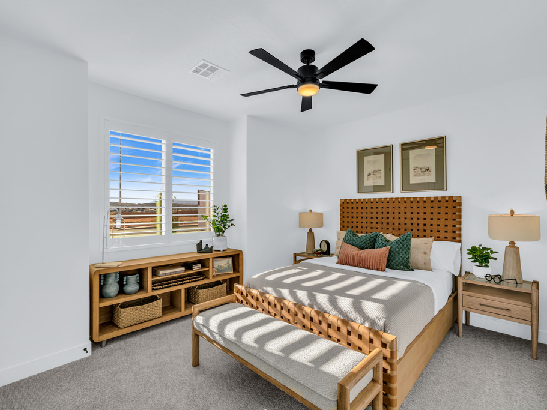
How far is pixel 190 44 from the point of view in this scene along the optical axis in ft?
7.63

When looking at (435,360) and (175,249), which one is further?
(175,249)

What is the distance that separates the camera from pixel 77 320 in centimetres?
258

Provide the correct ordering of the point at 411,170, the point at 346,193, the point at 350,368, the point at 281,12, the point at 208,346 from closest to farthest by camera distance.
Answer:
1. the point at 350,368
2. the point at 281,12
3. the point at 208,346
4. the point at 411,170
5. the point at 346,193

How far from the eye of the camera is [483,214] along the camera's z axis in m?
3.10

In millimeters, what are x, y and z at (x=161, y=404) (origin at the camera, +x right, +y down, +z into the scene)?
(-777, 1385, 1958)

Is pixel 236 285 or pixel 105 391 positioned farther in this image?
pixel 236 285

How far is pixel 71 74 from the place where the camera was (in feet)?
8.37

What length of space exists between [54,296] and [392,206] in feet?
12.6

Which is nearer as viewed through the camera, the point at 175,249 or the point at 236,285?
the point at 236,285

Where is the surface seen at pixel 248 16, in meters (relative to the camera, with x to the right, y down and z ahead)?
(-0.17, -1.33, 1.98)

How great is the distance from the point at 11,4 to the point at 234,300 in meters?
2.87

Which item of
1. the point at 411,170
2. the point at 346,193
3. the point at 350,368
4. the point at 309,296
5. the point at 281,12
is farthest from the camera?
the point at 346,193

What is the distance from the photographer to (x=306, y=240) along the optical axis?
4.85 m

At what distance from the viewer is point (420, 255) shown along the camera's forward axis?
124 inches

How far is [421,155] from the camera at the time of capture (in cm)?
358

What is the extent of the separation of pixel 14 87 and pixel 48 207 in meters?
0.98

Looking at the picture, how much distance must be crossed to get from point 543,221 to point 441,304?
4.44 ft

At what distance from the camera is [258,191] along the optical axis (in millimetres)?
4191

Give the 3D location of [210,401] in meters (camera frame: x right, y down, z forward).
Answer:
(-0.44, 1.39, 1.98)

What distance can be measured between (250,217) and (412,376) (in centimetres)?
267

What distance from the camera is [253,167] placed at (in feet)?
13.6

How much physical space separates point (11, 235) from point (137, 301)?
145cm
